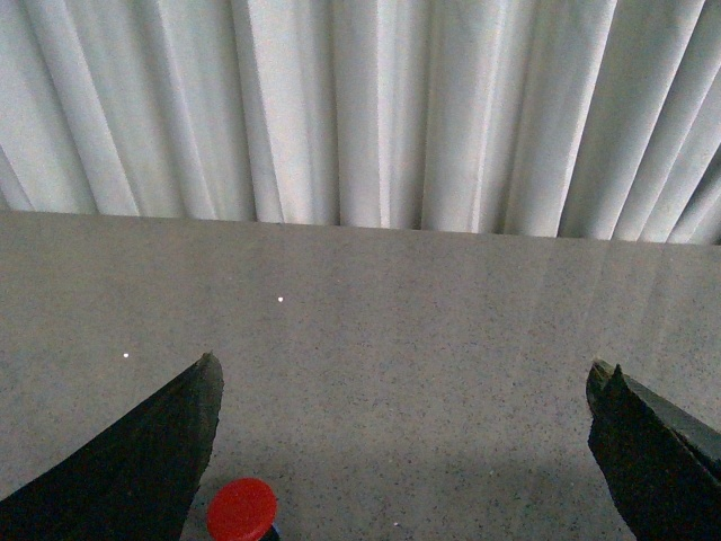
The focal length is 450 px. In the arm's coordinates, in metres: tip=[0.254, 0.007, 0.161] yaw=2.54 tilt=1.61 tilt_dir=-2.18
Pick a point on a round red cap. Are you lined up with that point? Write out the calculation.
Round red cap: at (242, 511)
Where the gripper would land, going straight down: below the picture
Error right in the picture ≈ -0.070 m
Error up in the picture ≈ 0.078 m
Picture right, in the arm's axes = (cos(yaw), sin(yaw)) = (cos(2.54), sin(2.54)) = (-0.824, 0.566)
Picture up, in the arm's axes = (-sin(yaw), cos(yaw)) = (-0.566, -0.824)
Move = error right × picture right + error up × picture up = -0.070 × (-0.824, 0.566) + 0.078 × (-0.566, -0.824) = (0.014, -0.104) m
New position = tip + move = (0.254, 0.007) + (0.014, -0.104) = (0.268, -0.097) m
Distance to move = √(0.014² + (-0.104)²) = 0.105 m
Lined up (within 0.02 m)? 0.105 ≥ 0.02, so no
